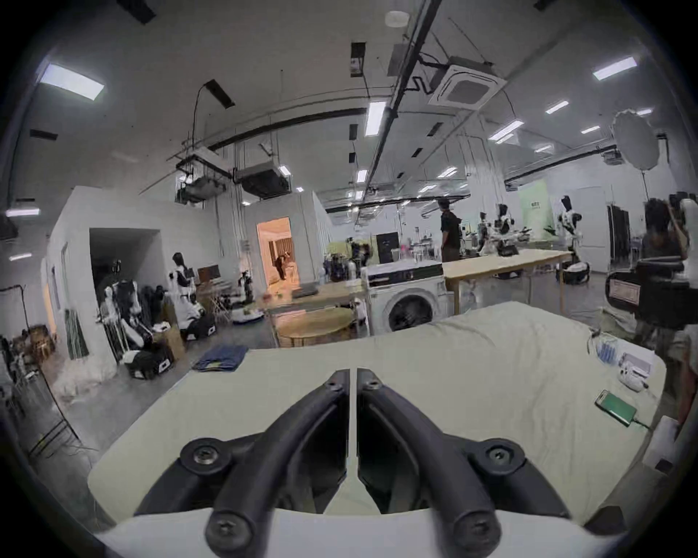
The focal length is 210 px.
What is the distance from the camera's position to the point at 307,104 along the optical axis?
312.8 centimetres

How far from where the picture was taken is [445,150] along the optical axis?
6.24 metres

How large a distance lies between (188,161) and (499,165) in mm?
8654

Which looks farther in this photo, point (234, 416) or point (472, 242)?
point (472, 242)

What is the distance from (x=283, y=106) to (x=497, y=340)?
497.2 cm

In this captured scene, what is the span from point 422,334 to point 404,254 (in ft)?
3.38

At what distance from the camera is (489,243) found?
14.780ft

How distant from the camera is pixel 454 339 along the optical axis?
0.85 meters

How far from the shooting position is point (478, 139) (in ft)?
16.06

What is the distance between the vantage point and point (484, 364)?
23.89 inches

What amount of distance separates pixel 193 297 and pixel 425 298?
367.0 centimetres

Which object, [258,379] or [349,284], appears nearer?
[258,379]

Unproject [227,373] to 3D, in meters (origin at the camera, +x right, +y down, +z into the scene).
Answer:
(-0.570, 0.442, 0.798)

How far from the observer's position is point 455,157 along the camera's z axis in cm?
609.7

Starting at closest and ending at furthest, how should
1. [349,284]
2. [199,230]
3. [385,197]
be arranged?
[349,284], [199,230], [385,197]

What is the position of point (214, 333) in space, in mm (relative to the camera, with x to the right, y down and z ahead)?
(-2436, 974, 3142)

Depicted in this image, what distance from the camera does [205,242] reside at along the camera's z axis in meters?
4.85

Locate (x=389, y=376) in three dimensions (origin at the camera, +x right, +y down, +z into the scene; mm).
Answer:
(144, 354, 692)

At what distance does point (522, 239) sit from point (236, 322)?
6173mm

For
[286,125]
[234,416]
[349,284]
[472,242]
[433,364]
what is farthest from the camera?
[472,242]

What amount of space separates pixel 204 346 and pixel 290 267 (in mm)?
4283

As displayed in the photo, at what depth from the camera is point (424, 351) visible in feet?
2.68

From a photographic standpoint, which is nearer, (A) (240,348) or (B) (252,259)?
(A) (240,348)
